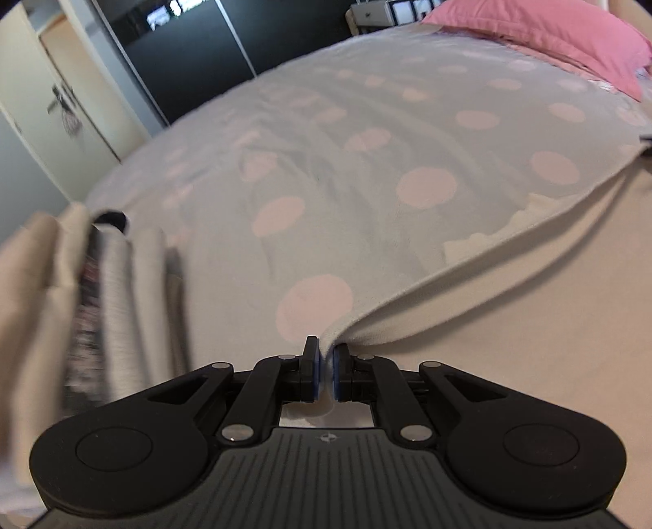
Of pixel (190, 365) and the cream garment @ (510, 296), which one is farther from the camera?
Pixel (190, 365)
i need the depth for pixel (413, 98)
468 millimetres
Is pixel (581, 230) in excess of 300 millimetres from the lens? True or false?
False
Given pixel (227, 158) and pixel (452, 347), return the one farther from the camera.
Pixel (227, 158)
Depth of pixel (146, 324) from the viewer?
234 millimetres
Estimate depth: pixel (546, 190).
256 millimetres
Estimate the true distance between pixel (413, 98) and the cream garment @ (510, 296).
426 millimetres
